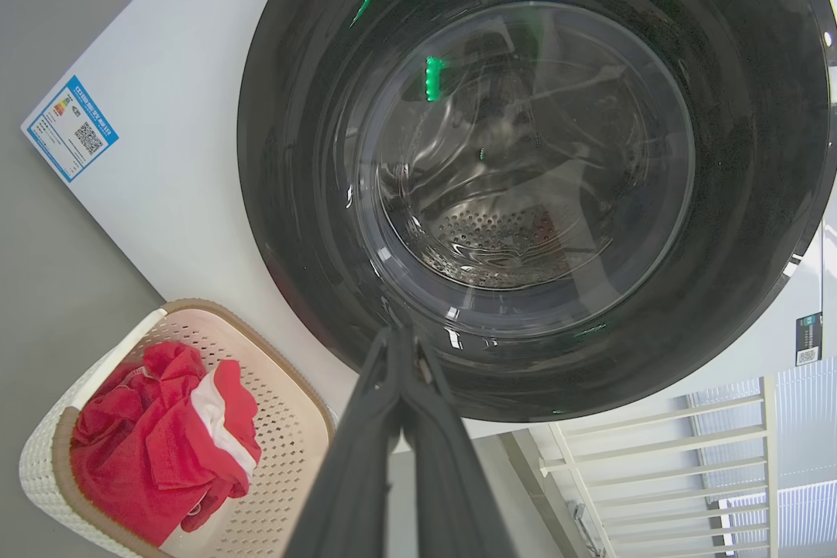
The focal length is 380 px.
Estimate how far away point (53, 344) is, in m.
0.371
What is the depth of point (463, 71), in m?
0.303
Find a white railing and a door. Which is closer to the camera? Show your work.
White railing: pixel (652, 449), depth ≈ 119.0 cm
Door: pixel (288, 155), depth ≈ 30.3 cm
Compare the depths: 30.3 < 119.0
Answer: door
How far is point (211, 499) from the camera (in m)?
0.365
